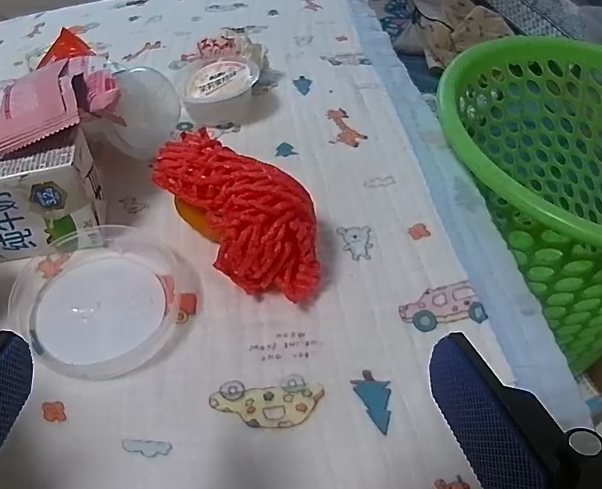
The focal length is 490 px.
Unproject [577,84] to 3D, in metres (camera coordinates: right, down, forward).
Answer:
(0.279, -0.147, 0.416)

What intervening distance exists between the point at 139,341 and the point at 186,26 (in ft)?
1.395

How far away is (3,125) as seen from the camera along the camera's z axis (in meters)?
0.233

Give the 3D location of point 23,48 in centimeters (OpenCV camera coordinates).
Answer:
(-34.4, -24.4, 51.5)

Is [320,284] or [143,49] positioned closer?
[320,284]

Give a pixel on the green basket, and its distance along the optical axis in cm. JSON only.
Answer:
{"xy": [596, 194], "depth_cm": 47.0}

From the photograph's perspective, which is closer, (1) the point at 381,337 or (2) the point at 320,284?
(1) the point at 381,337

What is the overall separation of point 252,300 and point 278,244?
0.041 m

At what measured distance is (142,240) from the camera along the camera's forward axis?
0.289 metres

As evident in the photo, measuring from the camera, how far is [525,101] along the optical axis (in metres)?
0.437

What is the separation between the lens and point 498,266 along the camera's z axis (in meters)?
0.270

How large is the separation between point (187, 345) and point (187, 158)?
0.100 meters

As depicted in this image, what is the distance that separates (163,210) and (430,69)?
0.922 metres

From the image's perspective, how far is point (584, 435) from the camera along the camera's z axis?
7.4 cm

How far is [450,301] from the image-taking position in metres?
0.256

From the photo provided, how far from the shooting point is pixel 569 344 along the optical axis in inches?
14.28

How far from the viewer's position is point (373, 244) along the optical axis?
0.286 metres

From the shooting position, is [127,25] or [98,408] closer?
[98,408]
